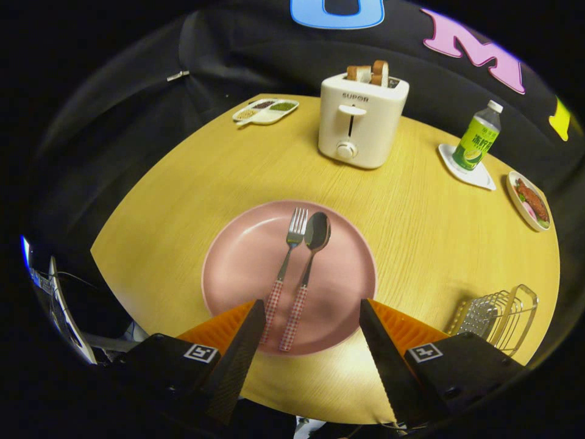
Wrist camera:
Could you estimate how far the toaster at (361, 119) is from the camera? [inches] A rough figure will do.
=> Its depth is about 9 in.
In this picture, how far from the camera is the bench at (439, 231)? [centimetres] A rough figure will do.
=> I'd estimate 24 cm.
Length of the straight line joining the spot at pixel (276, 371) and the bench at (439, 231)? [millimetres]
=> About 310 mm, straight-line.
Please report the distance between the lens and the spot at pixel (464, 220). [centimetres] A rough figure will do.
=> About 25 cm from the camera.
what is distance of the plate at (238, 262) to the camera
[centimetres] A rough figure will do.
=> Looks like 23 cm.
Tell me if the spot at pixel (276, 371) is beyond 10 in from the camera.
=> No.
